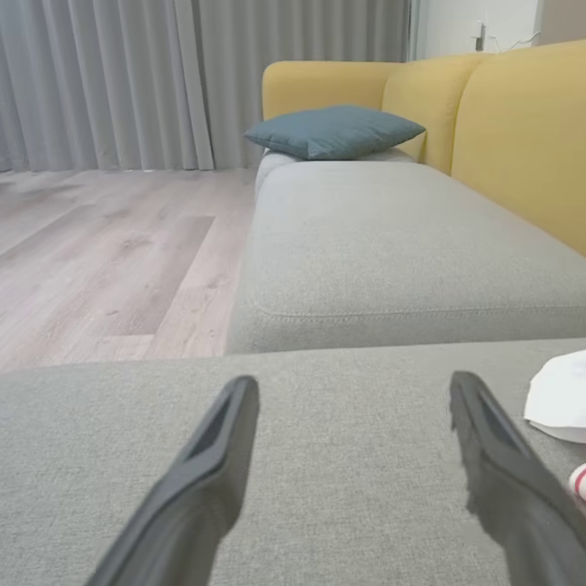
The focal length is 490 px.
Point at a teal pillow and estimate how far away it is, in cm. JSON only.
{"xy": [339, 132], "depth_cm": 160.2}
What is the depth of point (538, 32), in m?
1.593
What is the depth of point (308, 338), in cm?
59.4
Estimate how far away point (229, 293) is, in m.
1.507
